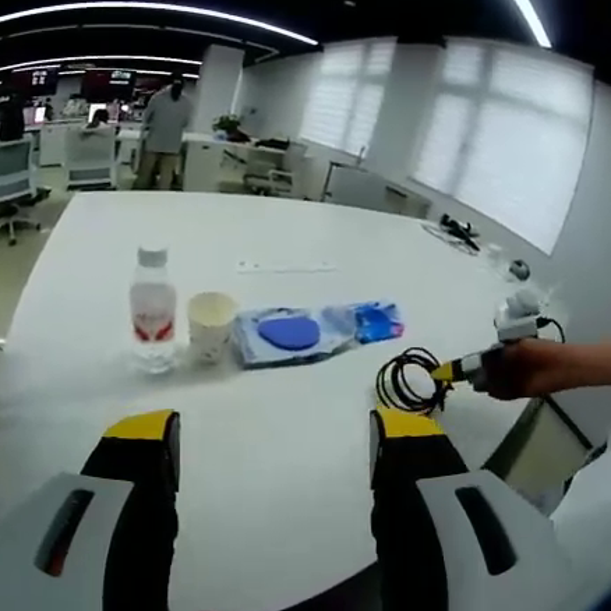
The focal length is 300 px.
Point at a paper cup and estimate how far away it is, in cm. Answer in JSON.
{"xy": [211, 310], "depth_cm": 38.8}
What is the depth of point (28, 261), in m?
1.712
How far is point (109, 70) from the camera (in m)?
2.100
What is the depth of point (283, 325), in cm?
50.1
